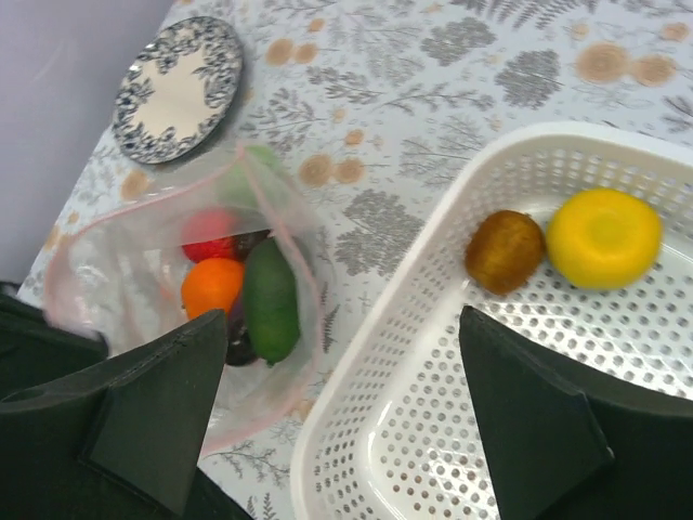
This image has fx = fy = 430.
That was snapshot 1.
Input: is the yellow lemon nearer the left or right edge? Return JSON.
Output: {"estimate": "right"}
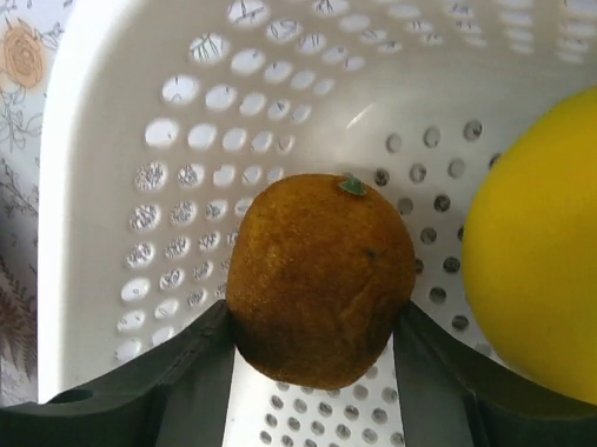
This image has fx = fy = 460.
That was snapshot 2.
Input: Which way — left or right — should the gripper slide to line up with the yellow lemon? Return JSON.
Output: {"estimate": "right"}
